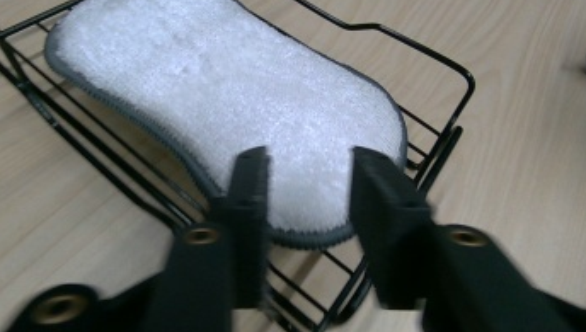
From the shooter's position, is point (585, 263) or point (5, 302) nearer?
point (5, 302)

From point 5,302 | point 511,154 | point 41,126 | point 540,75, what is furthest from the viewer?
point 540,75

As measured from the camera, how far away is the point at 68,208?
0.164 metres

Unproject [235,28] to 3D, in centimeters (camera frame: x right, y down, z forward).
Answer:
(-2.9, -7.0, 18.5)

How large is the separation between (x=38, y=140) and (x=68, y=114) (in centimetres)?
1.9

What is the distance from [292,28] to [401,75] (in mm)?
84

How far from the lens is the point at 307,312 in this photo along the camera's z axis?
0.161 meters

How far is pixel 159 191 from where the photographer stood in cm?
17.6

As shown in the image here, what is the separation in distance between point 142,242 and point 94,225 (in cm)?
2.3

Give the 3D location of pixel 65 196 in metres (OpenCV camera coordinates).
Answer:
(-0.105, 0.014, 0.166)

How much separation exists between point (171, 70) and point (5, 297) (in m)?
0.113

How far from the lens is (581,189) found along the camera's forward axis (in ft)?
0.758

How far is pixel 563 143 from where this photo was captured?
250 millimetres

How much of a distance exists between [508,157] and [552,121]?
0.191 feet

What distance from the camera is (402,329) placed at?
0.166 metres

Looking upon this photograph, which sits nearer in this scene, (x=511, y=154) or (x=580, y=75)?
(x=511, y=154)

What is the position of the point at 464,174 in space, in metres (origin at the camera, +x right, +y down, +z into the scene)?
(0.100, 0.005, 0.220)

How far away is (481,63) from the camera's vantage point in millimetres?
280

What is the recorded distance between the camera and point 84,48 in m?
0.159

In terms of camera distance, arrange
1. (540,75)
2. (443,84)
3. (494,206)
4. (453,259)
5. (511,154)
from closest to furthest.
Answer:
(453,259), (494,206), (511,154), (443,84), (540,75)

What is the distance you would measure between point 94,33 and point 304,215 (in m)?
0.128

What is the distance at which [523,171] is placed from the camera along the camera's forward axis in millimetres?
230

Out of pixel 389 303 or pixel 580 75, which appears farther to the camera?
pixel 580 75
